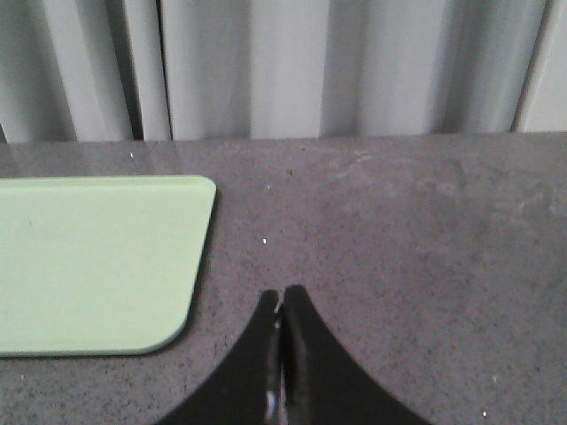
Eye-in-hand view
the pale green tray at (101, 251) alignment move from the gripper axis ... Left by 188 mm, then down by 134 mm
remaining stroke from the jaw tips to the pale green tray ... 302 mm
